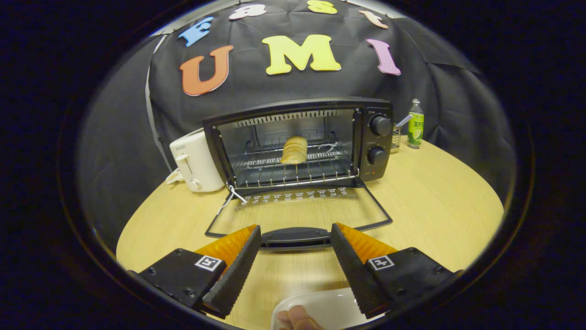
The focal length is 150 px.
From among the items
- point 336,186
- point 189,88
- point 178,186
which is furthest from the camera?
point 189,88

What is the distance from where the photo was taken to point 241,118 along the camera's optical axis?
7.65 inches

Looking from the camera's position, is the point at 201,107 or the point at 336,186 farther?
the point at 201,107

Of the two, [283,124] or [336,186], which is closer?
[336,186]

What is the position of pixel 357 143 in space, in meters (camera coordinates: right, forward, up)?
(0.098, 0.222, 0.050)

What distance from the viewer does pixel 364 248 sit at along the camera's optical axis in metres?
0.09

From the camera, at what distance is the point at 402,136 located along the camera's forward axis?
0.56 meters

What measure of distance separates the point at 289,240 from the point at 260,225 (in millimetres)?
77

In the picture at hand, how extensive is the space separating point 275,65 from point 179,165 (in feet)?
1.93

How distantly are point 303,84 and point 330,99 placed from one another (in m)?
0.46

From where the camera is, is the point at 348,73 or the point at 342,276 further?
the point at 348,73

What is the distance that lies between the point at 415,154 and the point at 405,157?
6.9 cm

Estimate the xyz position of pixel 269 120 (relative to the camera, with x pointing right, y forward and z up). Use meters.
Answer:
(-0.039, 0.203, 0.084)

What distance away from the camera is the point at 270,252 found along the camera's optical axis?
0.534 feet

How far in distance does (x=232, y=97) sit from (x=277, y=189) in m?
0.54

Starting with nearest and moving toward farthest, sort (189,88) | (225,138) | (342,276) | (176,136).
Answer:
(342,276) → (225,138) → (189,88) → (176,136)

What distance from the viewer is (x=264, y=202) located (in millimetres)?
256

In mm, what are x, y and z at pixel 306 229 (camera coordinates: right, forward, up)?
(12, 161, -77)

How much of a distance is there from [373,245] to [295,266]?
10.1 cm

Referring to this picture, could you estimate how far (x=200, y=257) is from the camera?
0.211 ft

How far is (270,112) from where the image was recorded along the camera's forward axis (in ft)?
0.63

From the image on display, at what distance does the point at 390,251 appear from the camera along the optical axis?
0.08 metres

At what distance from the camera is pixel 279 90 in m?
0.54
